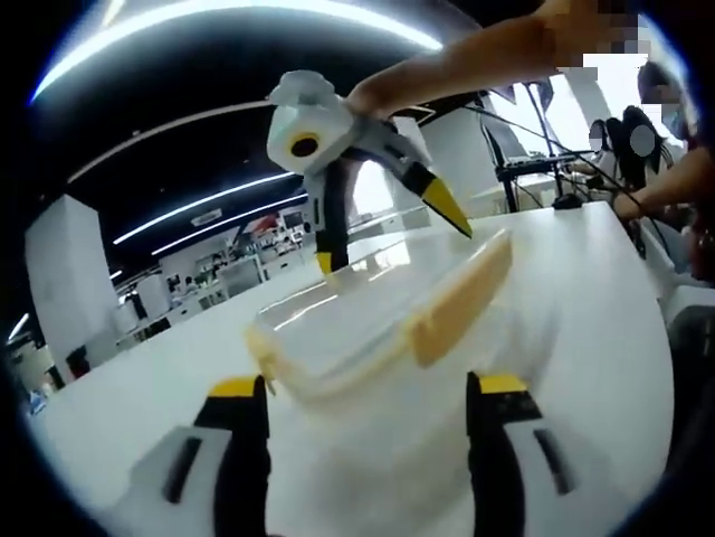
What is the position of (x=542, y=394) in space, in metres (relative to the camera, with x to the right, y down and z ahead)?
(0.105, 0.074, 0.092)

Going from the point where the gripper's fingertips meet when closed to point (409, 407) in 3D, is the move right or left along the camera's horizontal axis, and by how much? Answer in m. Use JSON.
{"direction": "right", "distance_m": 0.034}

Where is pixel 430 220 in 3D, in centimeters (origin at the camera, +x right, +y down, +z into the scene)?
(128.9, -87.3, 423.5)

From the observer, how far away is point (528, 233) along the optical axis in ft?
1.24

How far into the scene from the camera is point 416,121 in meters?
4.53

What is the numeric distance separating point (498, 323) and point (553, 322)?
52 mm

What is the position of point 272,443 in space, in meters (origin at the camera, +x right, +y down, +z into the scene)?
(-0.065, 0.128, 0.127)

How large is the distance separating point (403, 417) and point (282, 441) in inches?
3.51

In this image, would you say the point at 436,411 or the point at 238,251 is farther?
the point at 238,251

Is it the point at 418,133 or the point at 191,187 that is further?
the point at 418,133

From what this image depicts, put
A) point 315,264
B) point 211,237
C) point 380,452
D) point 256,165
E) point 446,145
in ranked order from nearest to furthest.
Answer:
point 380,452 < point 315,264 < point 256,165 < point 446,145 < point 211,237

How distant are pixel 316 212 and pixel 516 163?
720 millimetres

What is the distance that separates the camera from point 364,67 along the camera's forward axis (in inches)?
92.22

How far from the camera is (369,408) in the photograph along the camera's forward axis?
14.4 cm

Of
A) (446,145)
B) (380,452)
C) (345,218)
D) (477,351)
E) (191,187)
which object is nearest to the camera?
(380,452)

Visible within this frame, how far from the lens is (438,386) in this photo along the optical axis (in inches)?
5.61

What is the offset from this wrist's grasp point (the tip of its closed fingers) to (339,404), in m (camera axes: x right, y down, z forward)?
(-0.015, 0.054, 0.033)

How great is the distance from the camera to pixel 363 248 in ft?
3.06

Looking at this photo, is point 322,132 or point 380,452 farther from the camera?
point 322,132

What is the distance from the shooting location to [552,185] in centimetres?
128.9

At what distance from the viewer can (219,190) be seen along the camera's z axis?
13.005ft

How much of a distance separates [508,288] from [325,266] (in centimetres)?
20.5

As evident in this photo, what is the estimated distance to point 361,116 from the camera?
0.19 meters

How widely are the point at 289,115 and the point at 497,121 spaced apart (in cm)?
92.3

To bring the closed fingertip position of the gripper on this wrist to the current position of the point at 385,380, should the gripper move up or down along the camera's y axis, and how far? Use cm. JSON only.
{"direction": "down", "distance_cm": 3.8}

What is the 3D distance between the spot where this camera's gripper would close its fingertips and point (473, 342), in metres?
0.11

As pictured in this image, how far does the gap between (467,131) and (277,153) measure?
5365mm
